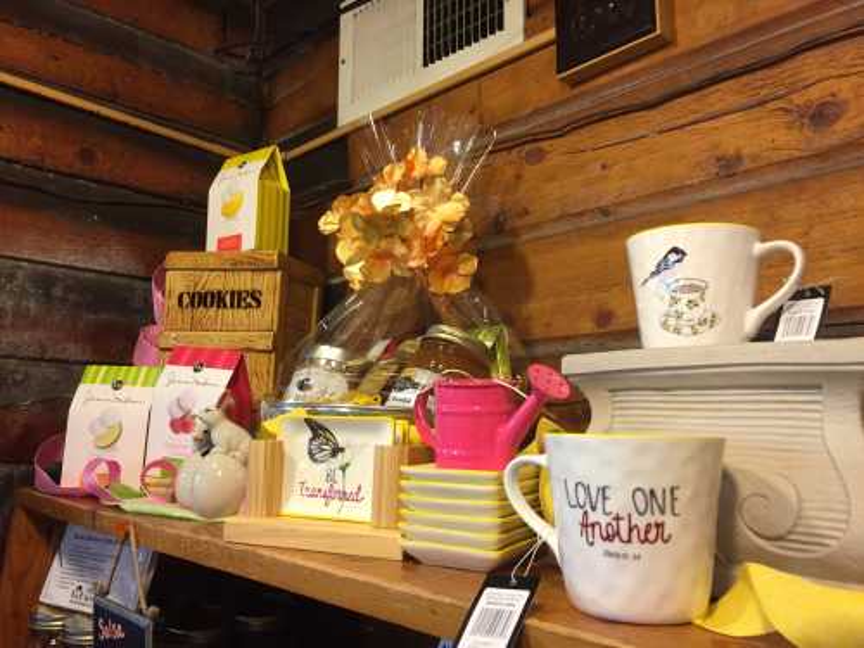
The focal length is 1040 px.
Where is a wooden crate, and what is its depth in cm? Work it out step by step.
Pixel: (242, 308)
Edges: (166, 289), (313, 325)
Size in pixels = sqrt((313 - 166)^2 + (325 - 289)^2) = 151 px
Physical size ≈ 18.3 cm
Depth = focal length * physical size / size in pixels = 1040 * 18.3 / 151 = 126.0 cm
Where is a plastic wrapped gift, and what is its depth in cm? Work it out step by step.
Pixel: (406, 277)
Edges: (375, 401), (441, 118)
Size in pixels = sqrt((441 - 375)^2 + (401 - 118)^2) = 291 px
Physical size ≈ 29.6 cm
Depth = focal length * physical size / size in pixels = 1040 * 29.6 / 291 = 105.8 cm
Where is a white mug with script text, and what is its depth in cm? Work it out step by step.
Pixel: (629, 520)
Edges: (555, 434), (705, 609)
Size in pixels = sqrt((705 - 555)^2 + (609 - 434)^2) = 230 px
Physical size ≈ 14.9 cm
Depth = focal length * physical size / size in pixels = 1040 * 14.9 / 230 = 67.4 cm
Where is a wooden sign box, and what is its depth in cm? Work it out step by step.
Pixel: (322, 529)
Edges: (225, 520), (398, 505)
Size in pixels = sqrt((398 - 225)^2 + (520 - 505)^2) = 174 px
Physical size ≈ 14.4 cm
Depth = focal length * physical size / size in pixels = 1040 * 14.4 / 174 = 86.1 cm
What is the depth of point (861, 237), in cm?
89.5
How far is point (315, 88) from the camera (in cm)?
155.5
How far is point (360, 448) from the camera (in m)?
0.902
